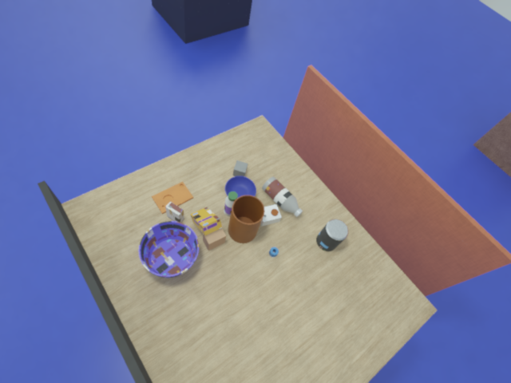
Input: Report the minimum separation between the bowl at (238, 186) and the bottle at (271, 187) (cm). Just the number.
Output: 2
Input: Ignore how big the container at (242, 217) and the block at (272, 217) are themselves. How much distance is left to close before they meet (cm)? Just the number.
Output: 2
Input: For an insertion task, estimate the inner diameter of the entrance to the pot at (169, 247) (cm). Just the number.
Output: 16
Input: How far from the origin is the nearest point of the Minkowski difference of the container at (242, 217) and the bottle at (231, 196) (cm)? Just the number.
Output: 1
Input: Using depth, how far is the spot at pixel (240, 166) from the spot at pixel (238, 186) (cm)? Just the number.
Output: 7
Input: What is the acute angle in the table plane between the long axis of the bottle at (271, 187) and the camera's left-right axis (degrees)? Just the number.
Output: 47
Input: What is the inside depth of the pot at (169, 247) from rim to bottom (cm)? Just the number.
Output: 8
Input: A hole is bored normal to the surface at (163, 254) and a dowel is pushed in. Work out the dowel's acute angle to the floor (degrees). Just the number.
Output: 90
